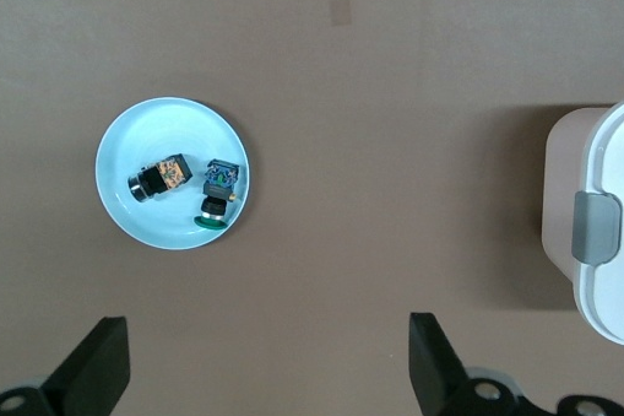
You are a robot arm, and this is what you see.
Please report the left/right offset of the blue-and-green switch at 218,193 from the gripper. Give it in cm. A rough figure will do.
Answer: 9 centimeters to the left
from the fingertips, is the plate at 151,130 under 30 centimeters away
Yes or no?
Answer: no
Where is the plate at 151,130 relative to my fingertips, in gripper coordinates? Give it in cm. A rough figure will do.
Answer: 17 centimeters to the left; 4 centimeters up; 41 centimeters forward
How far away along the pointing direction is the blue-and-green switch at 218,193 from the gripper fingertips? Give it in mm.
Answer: 389 millimeters
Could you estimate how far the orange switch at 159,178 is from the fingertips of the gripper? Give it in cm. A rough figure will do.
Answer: 42 centimeters
